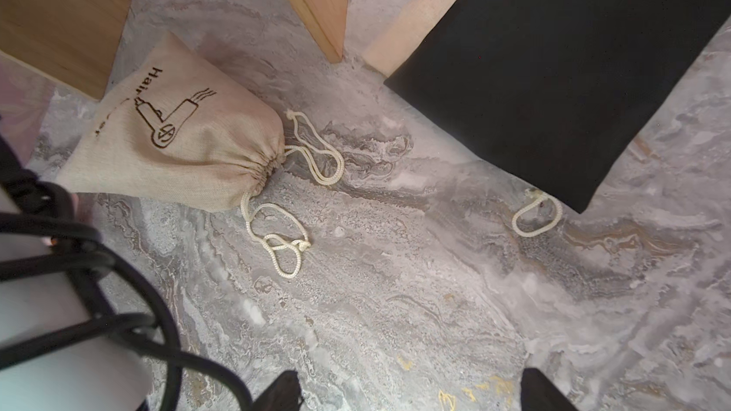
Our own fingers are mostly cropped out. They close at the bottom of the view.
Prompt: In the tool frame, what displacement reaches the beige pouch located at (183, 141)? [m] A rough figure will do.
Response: left: 0.20 m; up: 0.03 m; forward: 0.20 m

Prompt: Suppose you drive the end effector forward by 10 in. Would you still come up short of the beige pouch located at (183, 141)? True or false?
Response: false

